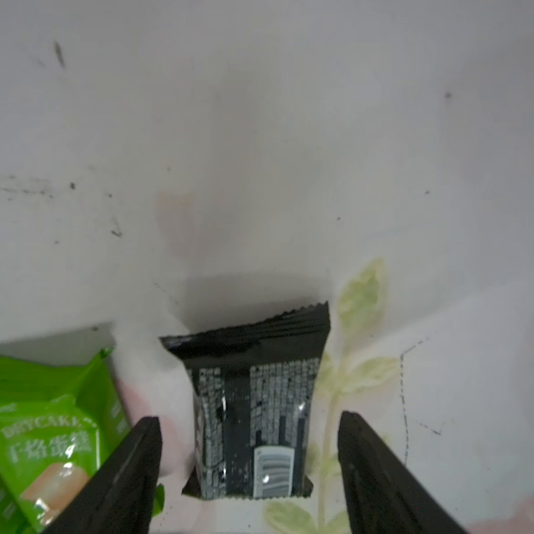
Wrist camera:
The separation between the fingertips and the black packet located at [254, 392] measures 1 centimetre.
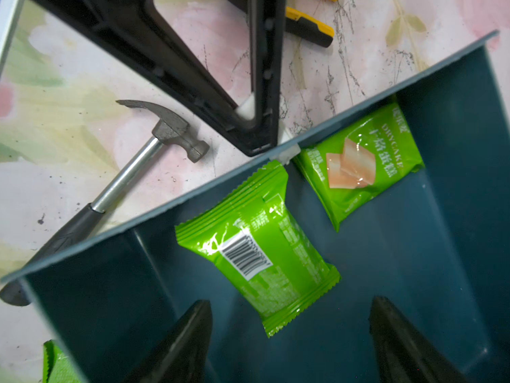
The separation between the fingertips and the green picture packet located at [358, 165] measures 8 centimetres.
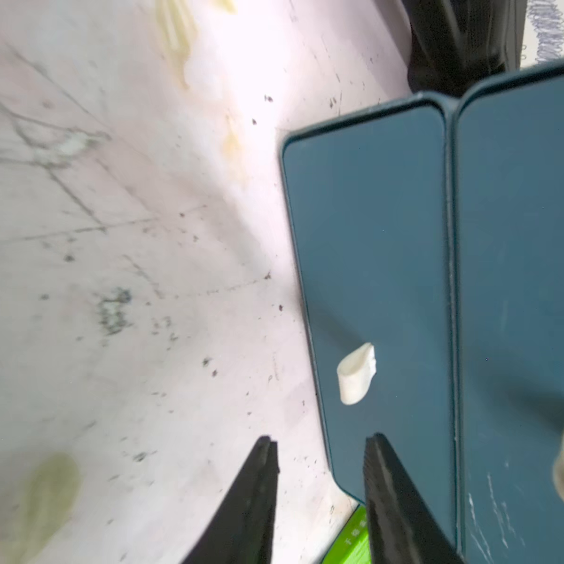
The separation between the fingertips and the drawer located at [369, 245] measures 7 centimetres.
